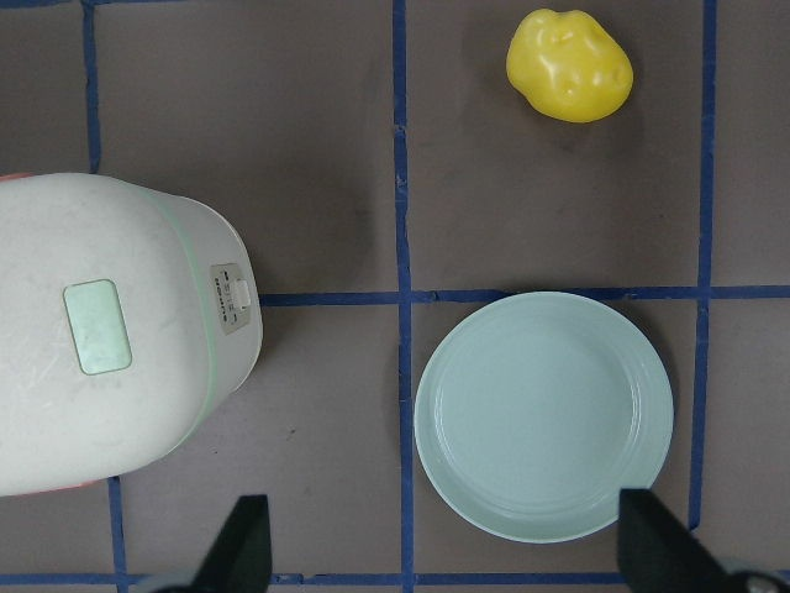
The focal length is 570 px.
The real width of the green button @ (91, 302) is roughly 1.0 in.
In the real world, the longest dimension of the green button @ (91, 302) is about 1.8 in.
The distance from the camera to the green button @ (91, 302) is 11.0 in.
